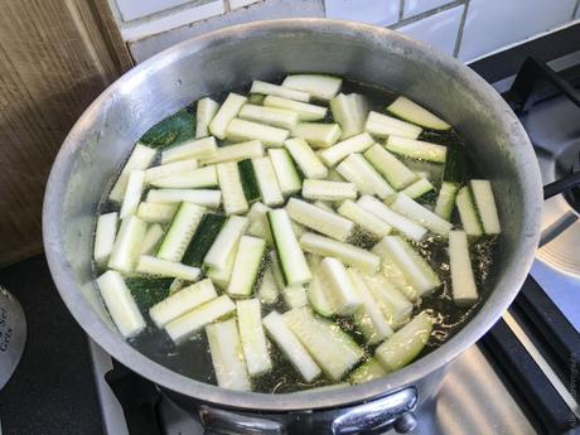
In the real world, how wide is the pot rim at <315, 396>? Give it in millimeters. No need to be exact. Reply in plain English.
Around 254 millimeters across.
